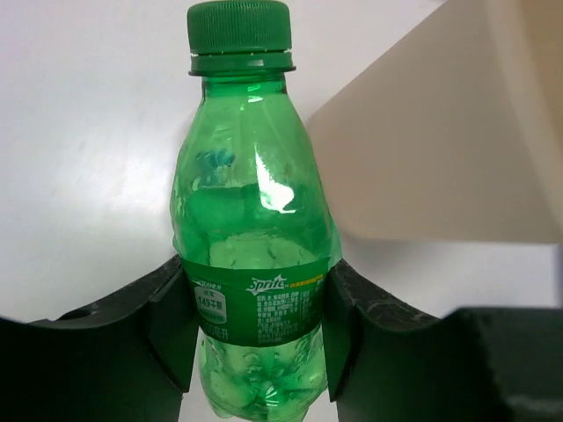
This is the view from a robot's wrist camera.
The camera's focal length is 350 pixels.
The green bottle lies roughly 5.8 centimetres from the fingertips.
